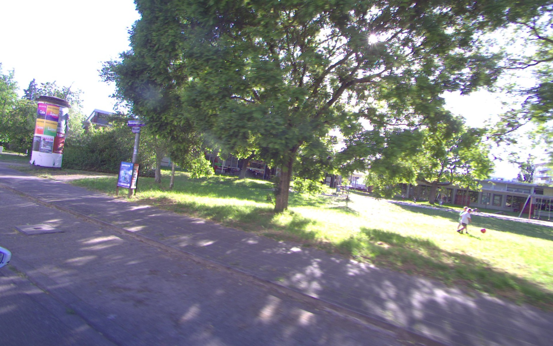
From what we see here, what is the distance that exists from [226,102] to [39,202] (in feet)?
22.8

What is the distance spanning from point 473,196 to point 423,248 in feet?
164

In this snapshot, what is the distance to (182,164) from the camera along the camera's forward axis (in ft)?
37.6

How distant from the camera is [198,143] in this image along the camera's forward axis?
12492mm

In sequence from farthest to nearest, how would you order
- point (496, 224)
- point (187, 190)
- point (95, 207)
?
point (496, 224)
point (187, 190)
point (95, 207)

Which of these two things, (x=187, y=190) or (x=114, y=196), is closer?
(x=114, y=196)

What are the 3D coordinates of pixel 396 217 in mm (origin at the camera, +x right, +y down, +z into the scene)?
(7499, 2232, 18006)

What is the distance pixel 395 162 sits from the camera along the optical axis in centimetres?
549

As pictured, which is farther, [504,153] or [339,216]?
[339,216]

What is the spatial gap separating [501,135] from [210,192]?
13838 millimetres

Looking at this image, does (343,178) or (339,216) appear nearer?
(343,178)

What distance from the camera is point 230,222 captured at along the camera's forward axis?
7709 mm

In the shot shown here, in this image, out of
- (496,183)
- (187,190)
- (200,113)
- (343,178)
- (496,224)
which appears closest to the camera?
(200,113)

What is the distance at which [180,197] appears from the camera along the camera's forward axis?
36.6 feet

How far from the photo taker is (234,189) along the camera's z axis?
66.9 ft

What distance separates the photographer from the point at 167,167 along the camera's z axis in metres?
28.9

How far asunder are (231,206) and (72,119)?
17.3m

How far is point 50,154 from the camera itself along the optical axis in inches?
632

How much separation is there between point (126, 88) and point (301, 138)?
560cm

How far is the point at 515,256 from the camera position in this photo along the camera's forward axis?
8177 millimetres

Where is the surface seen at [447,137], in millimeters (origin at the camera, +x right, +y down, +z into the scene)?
(6267, -1535, 10472)

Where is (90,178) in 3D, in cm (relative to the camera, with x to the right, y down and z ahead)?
(-988, -9, 1502)

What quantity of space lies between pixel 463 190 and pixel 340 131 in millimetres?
48591
